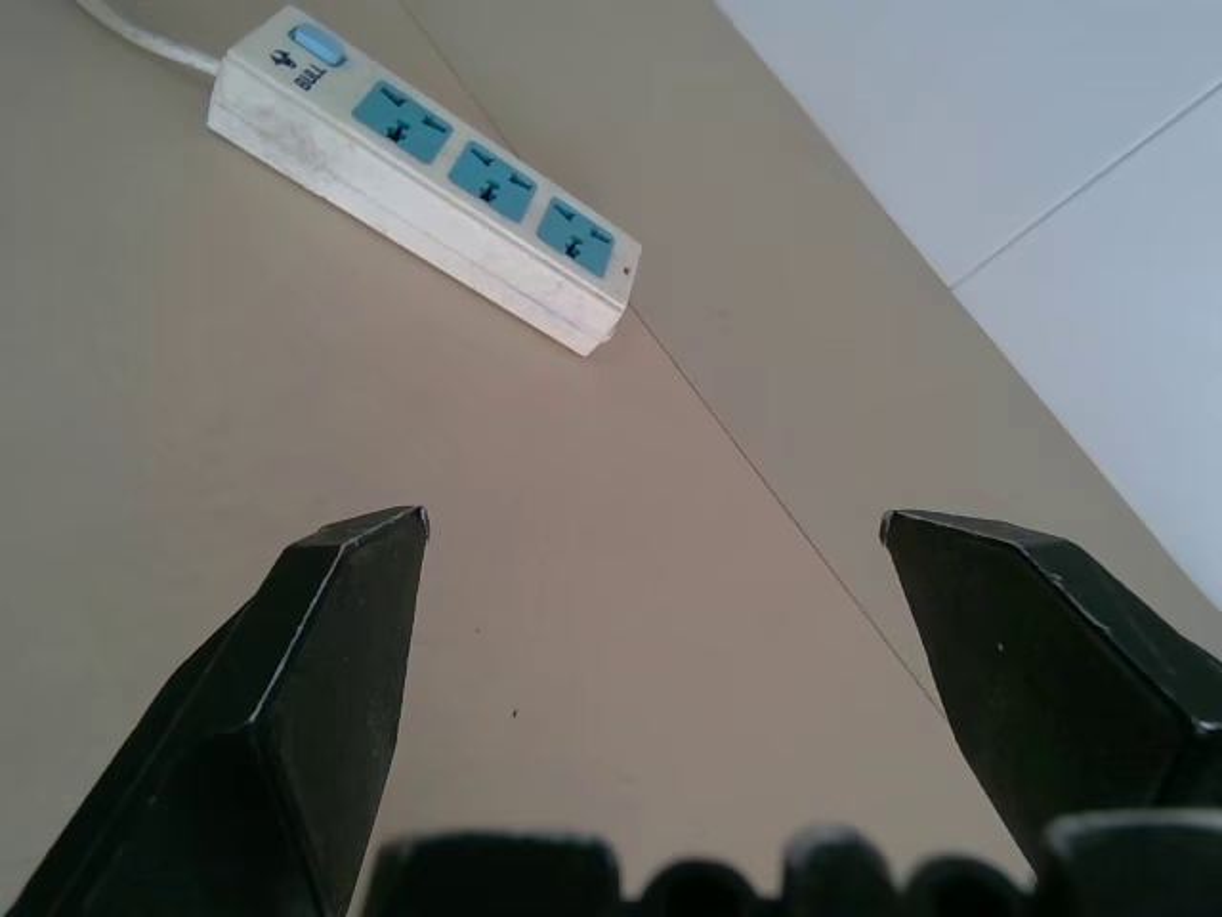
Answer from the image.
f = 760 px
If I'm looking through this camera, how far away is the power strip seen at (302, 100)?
About 28.2 centimetres.
